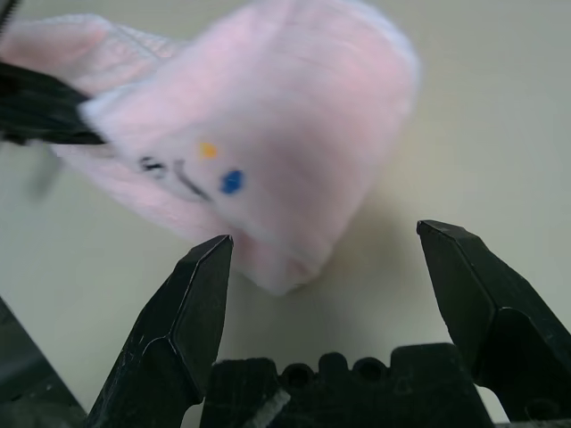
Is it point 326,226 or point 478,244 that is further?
point 326,226

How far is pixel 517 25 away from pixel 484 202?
116 mm

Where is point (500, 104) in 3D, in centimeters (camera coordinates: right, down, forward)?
(11.9, -5.9, 18.7)

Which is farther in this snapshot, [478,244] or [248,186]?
[248,186]

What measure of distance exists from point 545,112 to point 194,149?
18.3 cm

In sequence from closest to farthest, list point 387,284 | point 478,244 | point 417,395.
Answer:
1. point 417,395
2. point 478,244
3. point 387,284

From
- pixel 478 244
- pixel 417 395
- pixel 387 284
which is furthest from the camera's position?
pixel 387 284

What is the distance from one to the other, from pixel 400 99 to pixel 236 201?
3.98 inches

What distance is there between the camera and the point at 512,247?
0.531 ft

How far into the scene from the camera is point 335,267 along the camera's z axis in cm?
17.3

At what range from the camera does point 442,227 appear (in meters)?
0.111

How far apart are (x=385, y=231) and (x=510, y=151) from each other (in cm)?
7.7

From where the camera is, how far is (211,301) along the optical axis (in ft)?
0.332

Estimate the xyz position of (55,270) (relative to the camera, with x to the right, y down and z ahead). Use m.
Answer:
(-0.129, 0.032, 0.200)

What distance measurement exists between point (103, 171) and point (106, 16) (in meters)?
0.129

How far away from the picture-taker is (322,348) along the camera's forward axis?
0.161 metres

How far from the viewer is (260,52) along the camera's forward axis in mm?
187

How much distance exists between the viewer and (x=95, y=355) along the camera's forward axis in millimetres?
178

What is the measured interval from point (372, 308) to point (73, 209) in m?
0.182

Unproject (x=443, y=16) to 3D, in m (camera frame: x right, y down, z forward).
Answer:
(0.101, -0.122, 0.214)

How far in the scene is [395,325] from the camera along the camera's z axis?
15.9 cm

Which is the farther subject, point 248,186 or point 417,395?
point 248,186

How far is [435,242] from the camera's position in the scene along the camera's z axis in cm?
11.1
